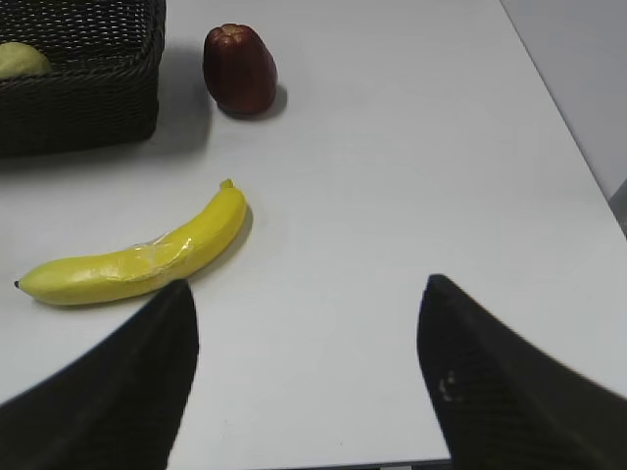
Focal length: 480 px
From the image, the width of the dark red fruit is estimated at 8 centimeters.
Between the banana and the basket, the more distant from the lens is the basket.
